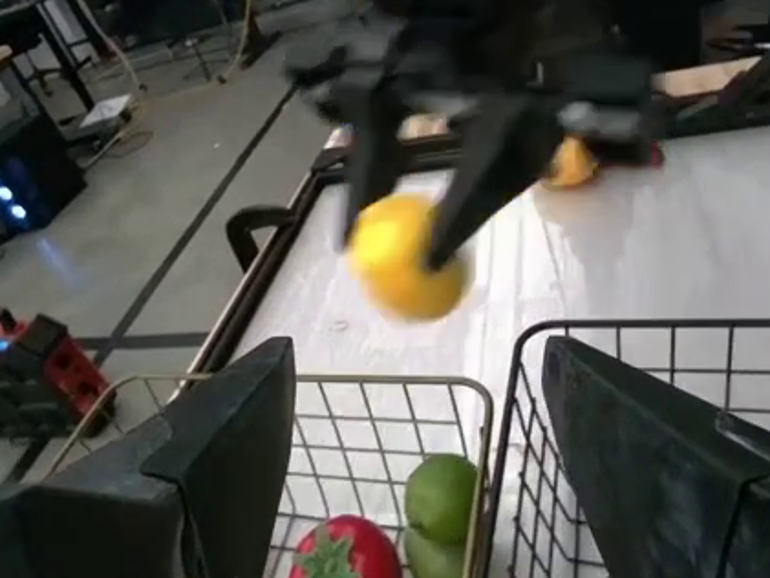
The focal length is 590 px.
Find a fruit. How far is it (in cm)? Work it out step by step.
Location: (441, 483)
Edge pixels: (431, 538), (448, 454)
Size in pixels = √((448 − 431)² + (538 − 454)²) = 86 px
Physical size ≈ 4.9 cm
Distance = focal length × physical size / size in pixels = 590 × 4.9 / 86 = 33.6 cm
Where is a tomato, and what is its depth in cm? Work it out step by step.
Location: (348, 558)
Edge pixels: (297, 551), (395, 551)
Size in pixels = 395 − 297 = 98 px
Physical size ≈ 5.8 cm
Distance = focal length × physical size / size in pixels = 590 × 5.8 / 98 = 34.9 cm
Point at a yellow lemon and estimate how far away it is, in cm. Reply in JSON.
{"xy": [575, 163], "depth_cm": 65.2}
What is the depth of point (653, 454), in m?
0.072
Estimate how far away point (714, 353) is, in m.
0.448
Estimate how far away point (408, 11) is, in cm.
26.1
